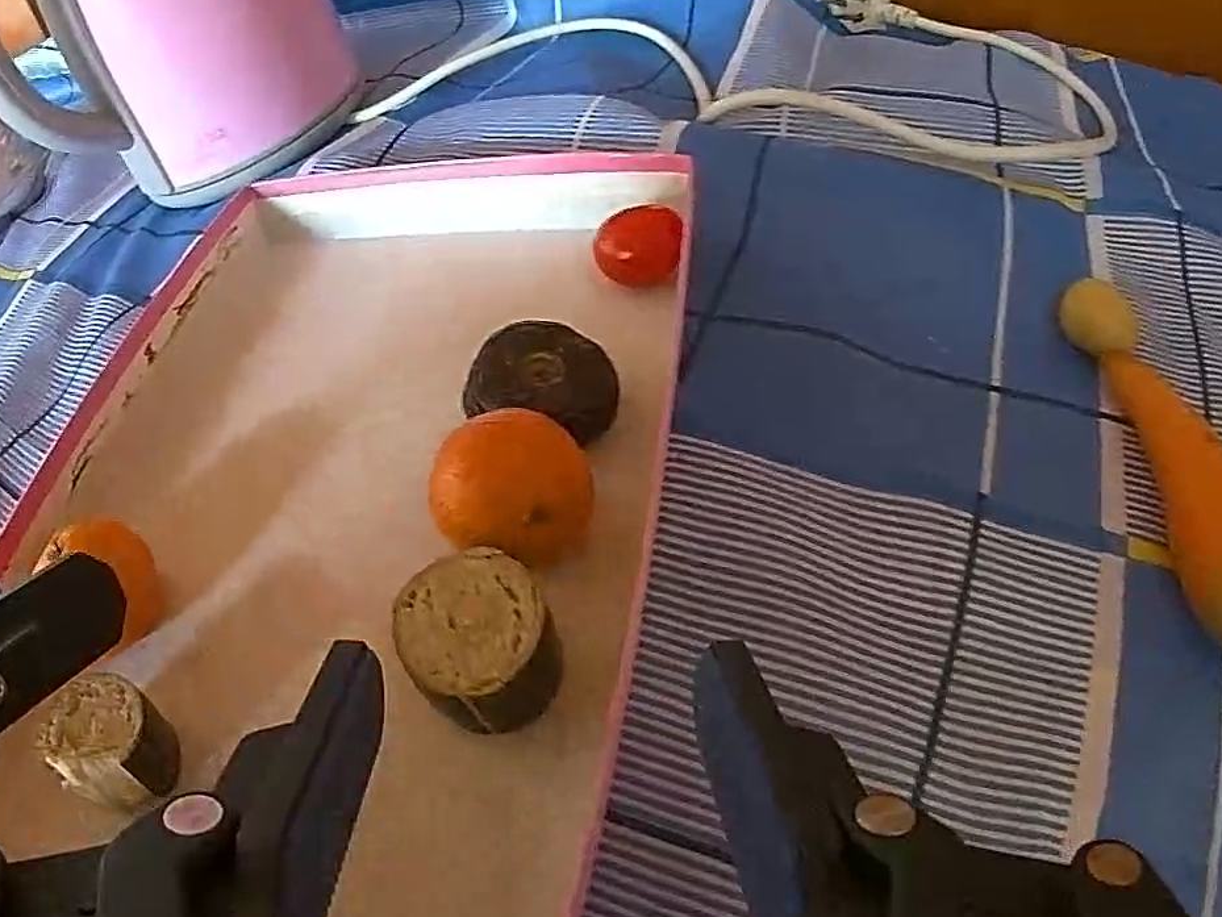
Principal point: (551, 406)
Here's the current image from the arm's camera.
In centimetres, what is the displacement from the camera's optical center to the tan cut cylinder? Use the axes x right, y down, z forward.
[-1.1, 4.1, 16.3]

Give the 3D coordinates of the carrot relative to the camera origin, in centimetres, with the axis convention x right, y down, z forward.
[16.7, 1.6, 15.2]

